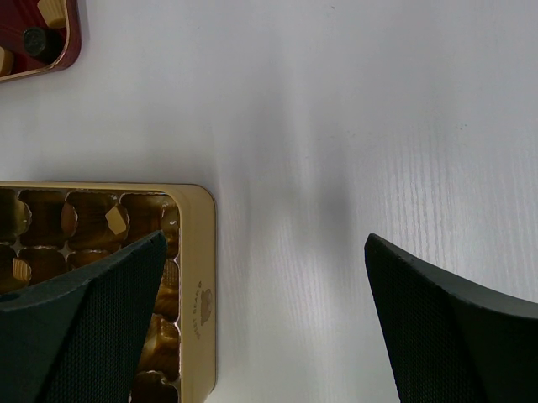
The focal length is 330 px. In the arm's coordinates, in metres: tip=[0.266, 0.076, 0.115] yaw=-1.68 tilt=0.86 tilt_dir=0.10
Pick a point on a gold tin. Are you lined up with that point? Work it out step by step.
Gold tin: at (62, 227)
Where the gripper would land if lowered vertically: (297, 220)
Offset right in the image ≈ -0.187 m
Offset up in the image ≈ -0.009 m
Image right, in the arm's axes = (cos(yaw), sin(yaw)) = (cos(-1.68), sin(-1.68)) = (-0.109, -0.994)
Image up, in the arm's axes = (-sin(yaw), cos(yaw)) = (0.994, -0.109)
Move = offset right · image right + offset up · image up = -0.187 · (-0.109, -0.994) + (-0.009) · (0.994, -0.109) = (0.011, 0.187) m
Target = tip + move = (0.266, 0.076) + (0.011, 0.187) = (0.277, 0.263) m
Length of the move = √(0.011² + 0.187²) = 0.187 m
Lined up (within 0.02 m)? 0.187 ≥ 0.02, so no
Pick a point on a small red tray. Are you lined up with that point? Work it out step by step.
Small red tray: at (19, 14)
Where the gripper would land if lowered vertically: (297, 220)
Offset right in the image ≈ -0.242 m
Offset up in the image ≈ 0.172 m
Image right, in the arm's axes = (cos(yaw), sin(yaw)) = (cos(-1.68), sin(-1.68)) = (-0.109, -0.994)
Image up, in the arm's axes = (-sin(yaw), cos(yaw)) = (0.994, -0.109)
Move = offset right · image right + offset up · image up = -0.242 · (-0.109, -0.994) + 0.172 · (0.994, -0.109) = (0.197, 0.222) m
Target = tip + move = (0.266, 0.076) + (0.197, 0.222) = (0.463, 0.298) m
Length of the move = √(0.197² + 0.222²) = 0.297 m
Lined up (within 0.02 m)? 0.297 ≥ 0.02, so no
